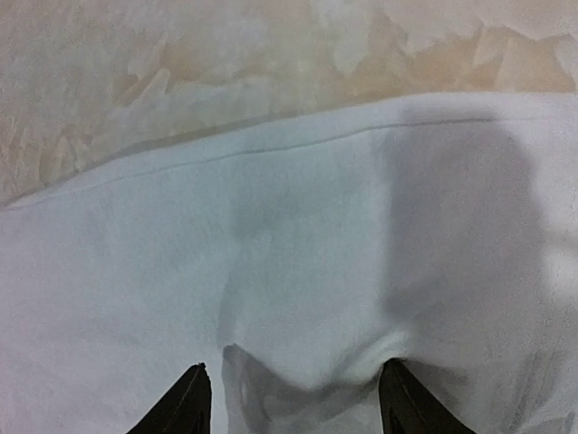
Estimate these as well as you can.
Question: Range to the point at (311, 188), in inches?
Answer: 3.9 inches

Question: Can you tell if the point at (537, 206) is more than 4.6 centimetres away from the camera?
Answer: yes

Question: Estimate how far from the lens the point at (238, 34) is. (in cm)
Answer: 10.1 centimetres

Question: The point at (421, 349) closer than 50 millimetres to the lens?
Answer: no

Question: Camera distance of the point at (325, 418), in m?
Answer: 0.103 metres

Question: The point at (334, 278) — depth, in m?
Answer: 0.098 metres

